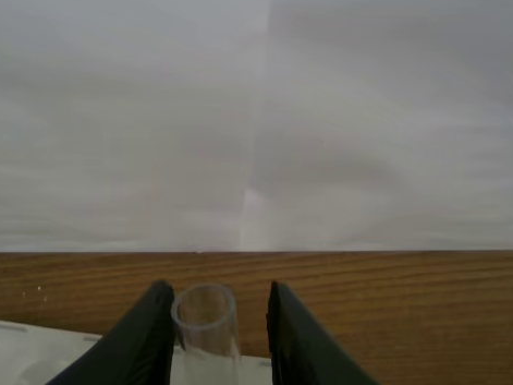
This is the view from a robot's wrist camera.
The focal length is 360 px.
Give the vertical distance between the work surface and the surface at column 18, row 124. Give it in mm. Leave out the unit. 109
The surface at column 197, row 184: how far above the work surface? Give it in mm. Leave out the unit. 68
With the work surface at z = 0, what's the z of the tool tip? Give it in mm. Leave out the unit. 126
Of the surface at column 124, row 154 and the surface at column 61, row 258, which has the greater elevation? surface at column 124, row 154
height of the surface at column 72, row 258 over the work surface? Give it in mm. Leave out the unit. 0
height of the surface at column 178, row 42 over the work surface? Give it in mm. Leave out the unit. 160
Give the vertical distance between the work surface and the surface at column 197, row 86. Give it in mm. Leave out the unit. 136
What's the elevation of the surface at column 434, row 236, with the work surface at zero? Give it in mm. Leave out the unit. 17
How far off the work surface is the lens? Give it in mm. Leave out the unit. 208
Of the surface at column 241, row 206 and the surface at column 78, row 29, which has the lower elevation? surface at column 241, row 206
